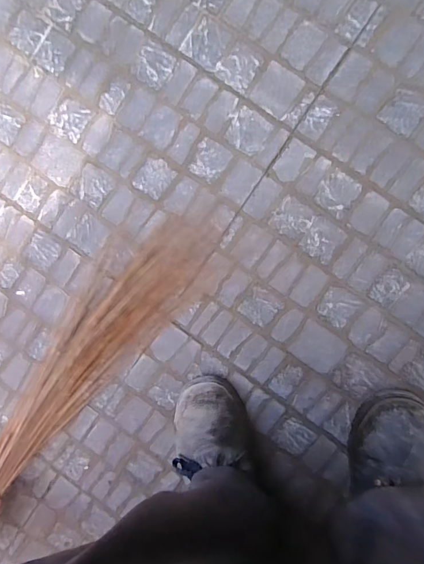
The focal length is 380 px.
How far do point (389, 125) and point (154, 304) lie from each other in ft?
1.252

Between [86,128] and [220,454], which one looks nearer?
[220,454]

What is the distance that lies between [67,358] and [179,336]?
0.160 m

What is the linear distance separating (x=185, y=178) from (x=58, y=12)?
0.926ft

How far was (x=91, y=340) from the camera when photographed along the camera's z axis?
54.5 cm

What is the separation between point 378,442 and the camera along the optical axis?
0.448m

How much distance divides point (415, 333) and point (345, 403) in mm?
130

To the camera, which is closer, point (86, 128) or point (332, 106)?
point (332, 106)

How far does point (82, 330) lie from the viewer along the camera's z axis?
1.789 feet

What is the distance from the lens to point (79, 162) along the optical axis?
56.2 cm

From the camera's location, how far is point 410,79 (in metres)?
0.478

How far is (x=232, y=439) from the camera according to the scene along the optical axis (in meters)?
0.485

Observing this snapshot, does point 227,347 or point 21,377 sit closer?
point 227,347

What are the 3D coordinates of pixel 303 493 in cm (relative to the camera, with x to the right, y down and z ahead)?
(13.1, 30.3, 52.5)

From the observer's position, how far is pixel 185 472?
0.493 meters

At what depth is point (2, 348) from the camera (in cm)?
59.8

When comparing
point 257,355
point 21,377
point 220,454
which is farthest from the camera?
point 21,377

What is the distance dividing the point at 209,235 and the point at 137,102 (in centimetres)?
20.5

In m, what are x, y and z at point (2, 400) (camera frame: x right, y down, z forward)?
(-0.330, 0.190, 0.602)

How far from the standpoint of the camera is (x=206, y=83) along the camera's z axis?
0.523 m

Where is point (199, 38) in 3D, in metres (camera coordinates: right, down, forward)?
(-0.016, -0.314, 0.523)

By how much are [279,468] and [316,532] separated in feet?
0.354

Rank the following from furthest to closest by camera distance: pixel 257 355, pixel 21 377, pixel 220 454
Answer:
1. pixel 21 377
2. pixel 257 355
3. pixel 220 454
